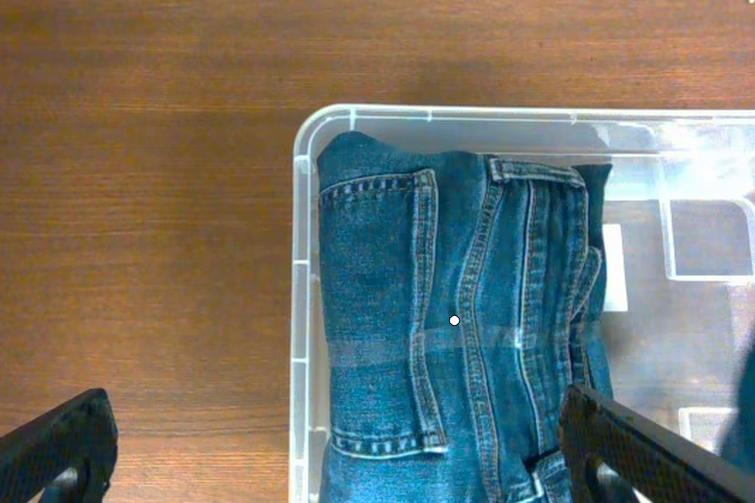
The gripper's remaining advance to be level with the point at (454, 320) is 15.1 centimetres.
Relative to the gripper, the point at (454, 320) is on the right.
